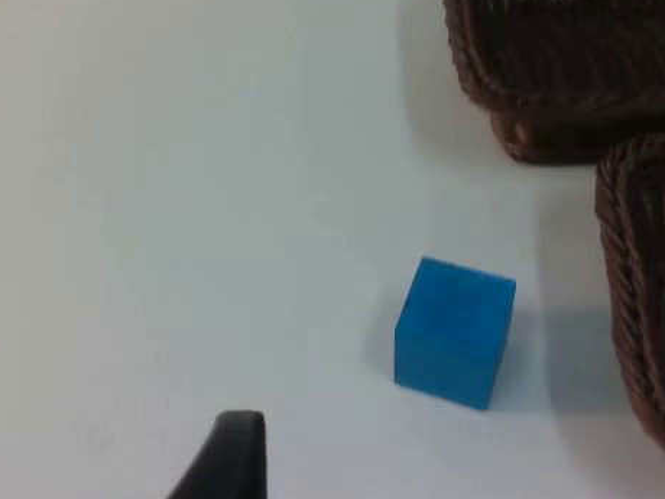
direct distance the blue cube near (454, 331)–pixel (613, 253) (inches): 3
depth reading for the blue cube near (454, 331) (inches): 17
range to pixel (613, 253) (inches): 17
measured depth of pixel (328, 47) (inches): 25
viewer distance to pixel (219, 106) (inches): 24
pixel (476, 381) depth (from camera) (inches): 17
